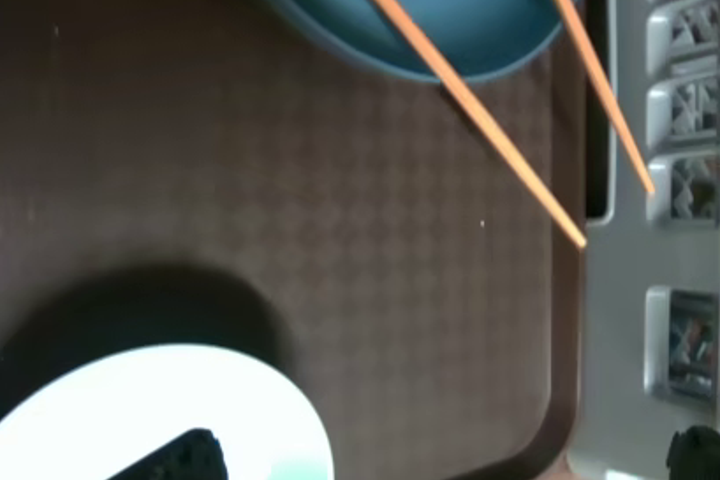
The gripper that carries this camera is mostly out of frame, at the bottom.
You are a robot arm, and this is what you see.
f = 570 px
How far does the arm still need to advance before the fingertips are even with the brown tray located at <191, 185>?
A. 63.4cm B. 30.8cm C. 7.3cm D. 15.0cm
D
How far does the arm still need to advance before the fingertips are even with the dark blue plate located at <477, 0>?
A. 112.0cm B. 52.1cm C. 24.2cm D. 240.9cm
C
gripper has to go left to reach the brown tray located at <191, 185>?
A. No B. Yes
B
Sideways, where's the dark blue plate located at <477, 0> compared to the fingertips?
1.7cm right
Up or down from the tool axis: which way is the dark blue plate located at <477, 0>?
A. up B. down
A
